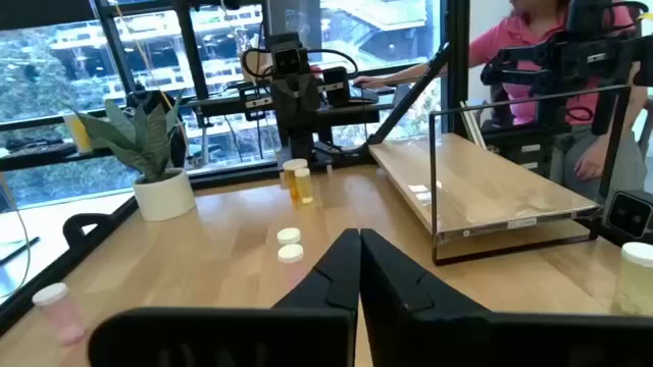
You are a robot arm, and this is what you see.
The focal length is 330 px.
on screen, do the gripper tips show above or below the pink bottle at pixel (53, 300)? Above.
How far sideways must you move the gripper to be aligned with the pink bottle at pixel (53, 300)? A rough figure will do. Left by 11 inches.
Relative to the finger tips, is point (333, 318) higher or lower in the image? Lower.
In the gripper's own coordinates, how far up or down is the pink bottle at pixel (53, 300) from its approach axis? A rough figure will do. Down by 6 inches.
